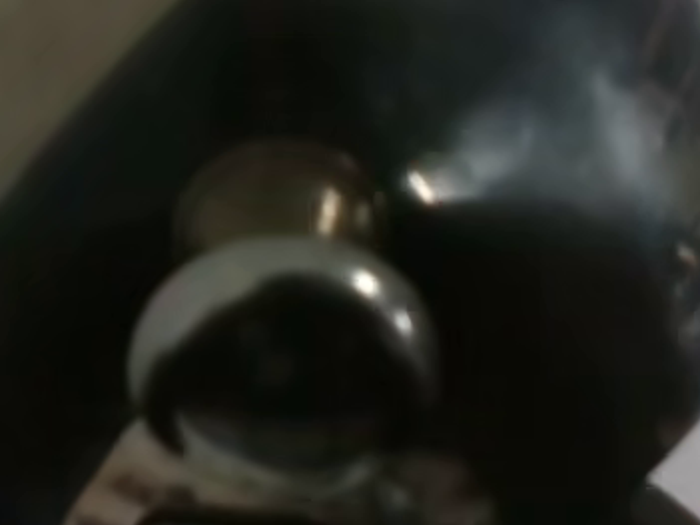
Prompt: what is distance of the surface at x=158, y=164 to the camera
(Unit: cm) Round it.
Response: The surface at x=158, y=164 sits about 8 cm away.

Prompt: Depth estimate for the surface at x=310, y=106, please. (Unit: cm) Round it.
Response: 8 cm or so.

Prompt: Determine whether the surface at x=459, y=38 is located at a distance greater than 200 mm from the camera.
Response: no

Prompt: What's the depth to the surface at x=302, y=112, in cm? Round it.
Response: Approximately 8 cm.

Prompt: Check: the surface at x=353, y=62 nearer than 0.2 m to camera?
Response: yes

